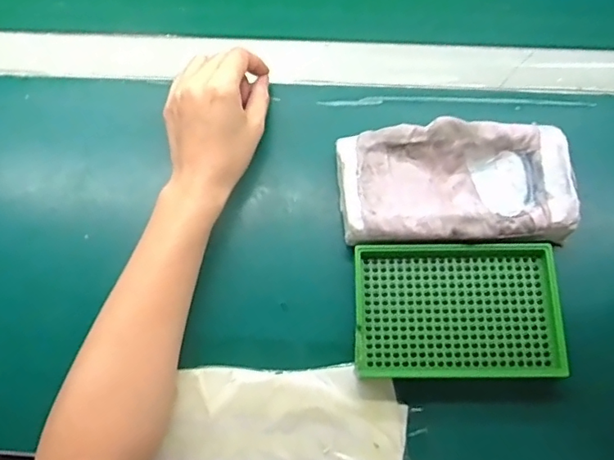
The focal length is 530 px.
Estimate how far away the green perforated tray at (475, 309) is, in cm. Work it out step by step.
Edge pixels: (356, 312), (562, 312)
True span ≈ 14.5 cm
Span in pixels = 562 - 356 = 206 px
Distance from the camera = focal length × true span / span in pixels = 530 × 14.5 / 206 = 37.3 cm
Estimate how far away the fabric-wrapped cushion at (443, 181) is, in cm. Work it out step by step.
Edge pixels: (338, 183), (575, 181)
True span ≈ 17.6 cm
Span in pixels = √((575 - 338)² + (183 - 181)²) = 237 px
Distance from the camera = focal length × true span / span in pixels = 530 × 17.6 / 237 = 39.4 cm
